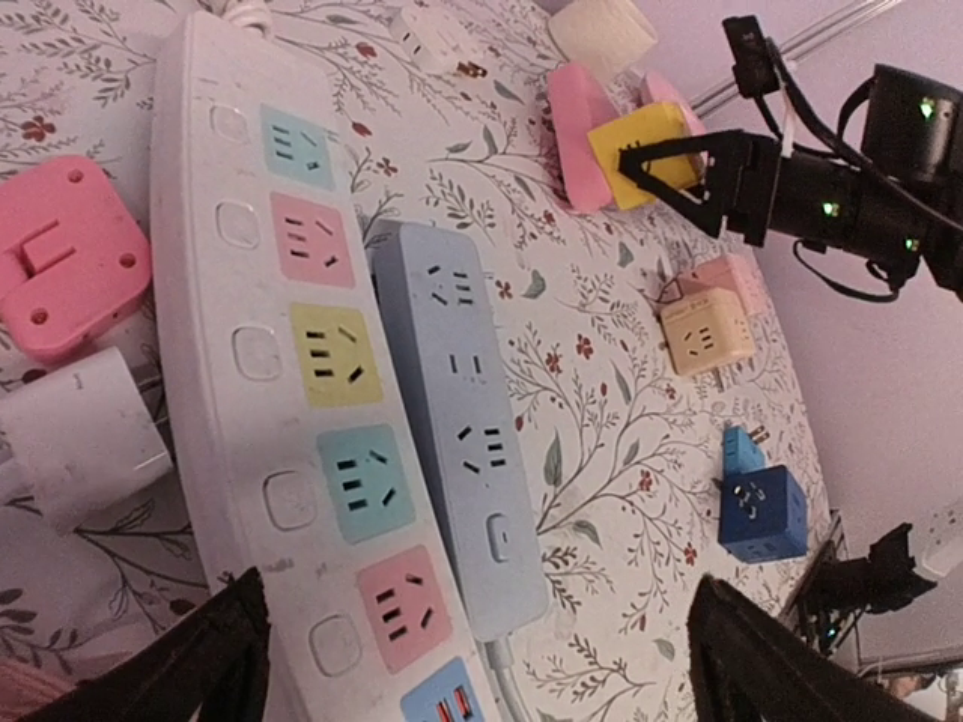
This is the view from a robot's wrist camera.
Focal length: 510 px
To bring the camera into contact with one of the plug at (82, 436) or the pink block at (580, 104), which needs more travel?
the pink block
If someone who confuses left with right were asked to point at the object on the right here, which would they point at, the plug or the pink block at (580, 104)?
the plug
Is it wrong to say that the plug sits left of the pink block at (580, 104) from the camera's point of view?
no
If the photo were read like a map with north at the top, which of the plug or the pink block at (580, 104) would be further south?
the plug
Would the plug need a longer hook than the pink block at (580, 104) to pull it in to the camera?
no
